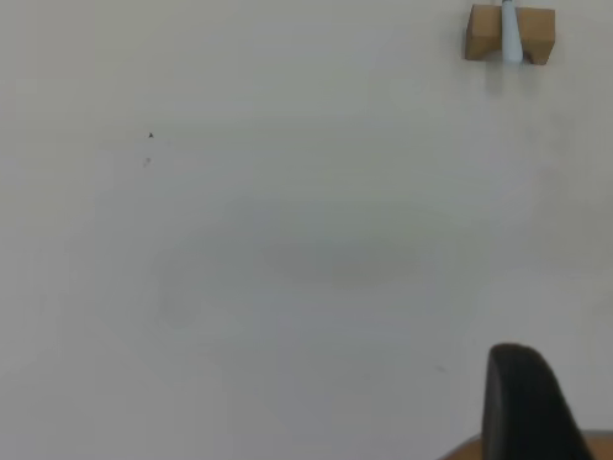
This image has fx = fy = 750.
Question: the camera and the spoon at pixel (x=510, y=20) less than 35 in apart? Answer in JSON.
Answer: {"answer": true}

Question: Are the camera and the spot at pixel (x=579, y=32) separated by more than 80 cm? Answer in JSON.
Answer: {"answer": false}

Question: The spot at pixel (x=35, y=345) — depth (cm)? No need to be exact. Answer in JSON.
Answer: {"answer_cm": 50}

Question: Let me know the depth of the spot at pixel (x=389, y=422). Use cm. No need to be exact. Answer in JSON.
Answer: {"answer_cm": 46}

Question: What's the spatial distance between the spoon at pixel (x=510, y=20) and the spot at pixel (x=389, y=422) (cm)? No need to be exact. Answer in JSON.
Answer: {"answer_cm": 30}

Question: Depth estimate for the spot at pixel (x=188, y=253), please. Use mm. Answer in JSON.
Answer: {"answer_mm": 516}

